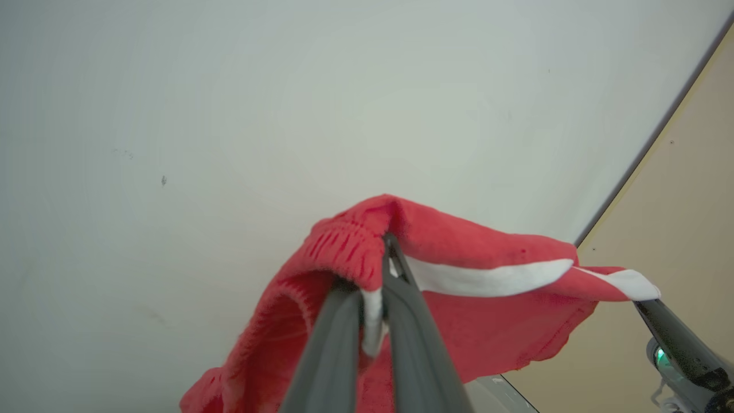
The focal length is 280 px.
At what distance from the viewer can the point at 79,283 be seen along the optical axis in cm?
26.1

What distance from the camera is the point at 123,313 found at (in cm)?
26.8

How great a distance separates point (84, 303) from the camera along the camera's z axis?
25.8 cm

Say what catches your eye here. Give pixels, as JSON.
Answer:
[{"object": "pale wall", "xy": [287, 103]}, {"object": "garment", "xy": [459, 240]}]

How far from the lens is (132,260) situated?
26.5cm
